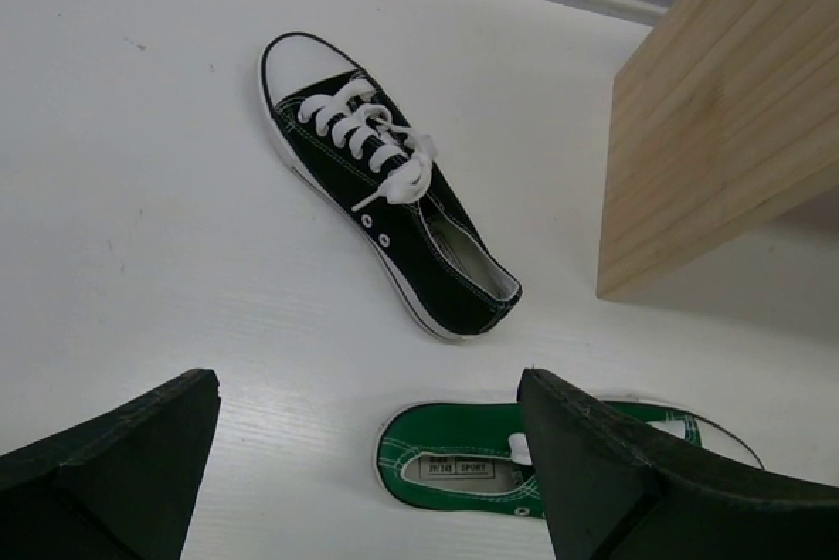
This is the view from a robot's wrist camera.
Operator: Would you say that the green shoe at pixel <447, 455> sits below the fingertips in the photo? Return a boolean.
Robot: True.
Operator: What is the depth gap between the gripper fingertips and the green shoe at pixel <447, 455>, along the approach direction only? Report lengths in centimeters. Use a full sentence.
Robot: Projected onto the approach axis, the distance from the fingertips to the green shoe at pixel <447, 455> comes to 5.2 centimeters.
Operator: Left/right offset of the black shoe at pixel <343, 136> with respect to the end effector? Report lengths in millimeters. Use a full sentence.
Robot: The horizontal offset in the image from the tool tip to the black shoe at pixel <343, 136> is 22 millimeters to the left.
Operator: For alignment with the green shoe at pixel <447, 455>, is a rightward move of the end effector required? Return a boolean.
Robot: True
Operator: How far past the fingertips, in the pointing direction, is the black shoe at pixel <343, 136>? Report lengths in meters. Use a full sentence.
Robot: In the pointing direction, the distance still to close between the jaws and the black shoe at pixel <343, 136> is 0.223 meters.
